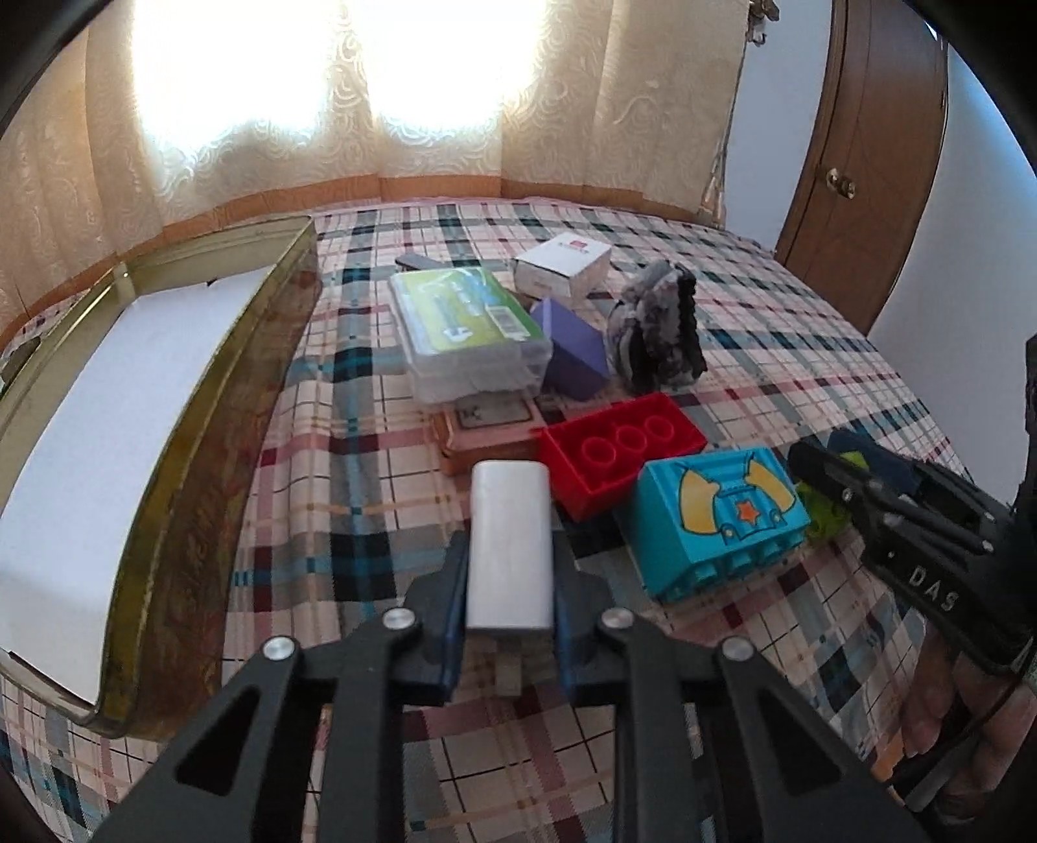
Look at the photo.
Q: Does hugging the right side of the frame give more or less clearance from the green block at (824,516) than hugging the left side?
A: Less
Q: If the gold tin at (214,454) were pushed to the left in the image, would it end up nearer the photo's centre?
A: No
